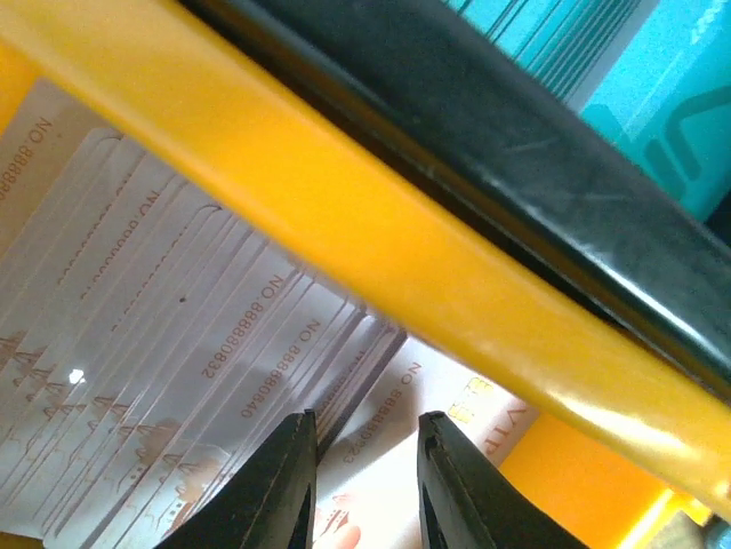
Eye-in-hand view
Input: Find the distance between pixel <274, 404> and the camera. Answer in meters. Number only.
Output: 0.098
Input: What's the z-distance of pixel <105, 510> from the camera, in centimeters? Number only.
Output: 9.8
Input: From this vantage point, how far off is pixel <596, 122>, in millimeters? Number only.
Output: 87
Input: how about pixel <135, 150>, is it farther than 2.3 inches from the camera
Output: Yes.
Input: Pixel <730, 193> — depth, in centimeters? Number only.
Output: 10.8
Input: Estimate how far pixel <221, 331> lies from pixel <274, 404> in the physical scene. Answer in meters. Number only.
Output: 0.020
